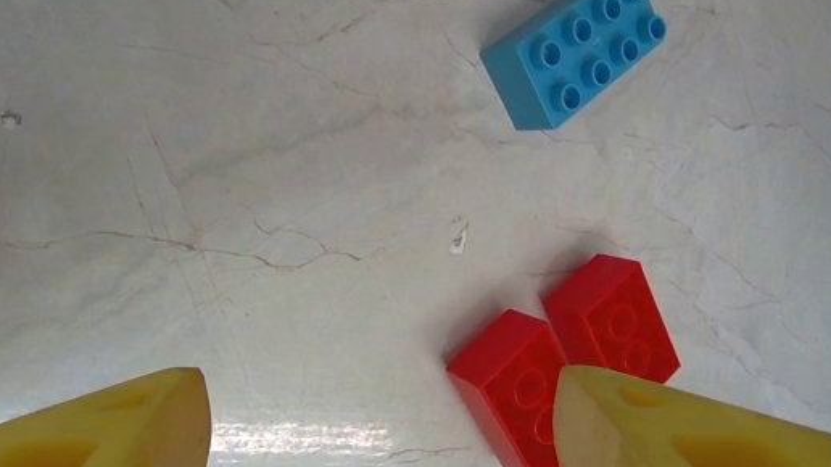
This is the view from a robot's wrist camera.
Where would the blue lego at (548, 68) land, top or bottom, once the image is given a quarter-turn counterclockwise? Top.
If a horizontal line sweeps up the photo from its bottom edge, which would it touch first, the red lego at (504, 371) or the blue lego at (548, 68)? The red lego.
